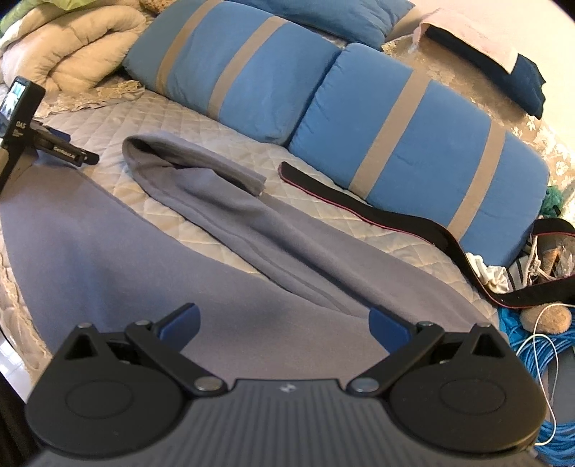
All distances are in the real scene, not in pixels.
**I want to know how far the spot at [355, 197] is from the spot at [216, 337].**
Around 16.2 in.

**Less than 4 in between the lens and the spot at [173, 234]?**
no

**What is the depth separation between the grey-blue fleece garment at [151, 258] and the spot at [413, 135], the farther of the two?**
Something like 9.0 in.

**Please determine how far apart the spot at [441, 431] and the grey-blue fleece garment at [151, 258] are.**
Best guess: 9.1 in.

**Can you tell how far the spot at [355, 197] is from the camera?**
It's 20.1 in away.

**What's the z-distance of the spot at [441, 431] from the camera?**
1.4 in.

